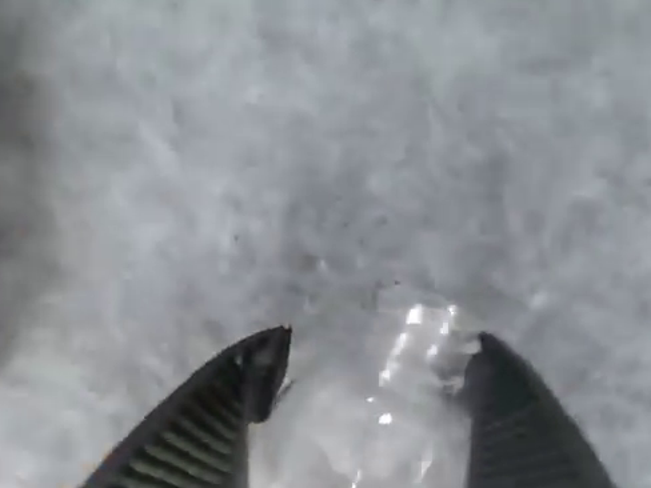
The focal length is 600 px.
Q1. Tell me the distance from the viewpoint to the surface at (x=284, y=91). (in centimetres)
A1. ~12.1 centimetres

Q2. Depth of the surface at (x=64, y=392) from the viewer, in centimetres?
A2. ~13.5 centimetres

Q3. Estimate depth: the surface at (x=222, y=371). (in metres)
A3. ~0.110 metres

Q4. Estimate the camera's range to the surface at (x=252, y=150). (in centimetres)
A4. ~12.3 centimetres

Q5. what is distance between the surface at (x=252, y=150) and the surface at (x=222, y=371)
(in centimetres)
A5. ~4.4 centimetres

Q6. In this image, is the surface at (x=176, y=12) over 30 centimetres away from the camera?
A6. No

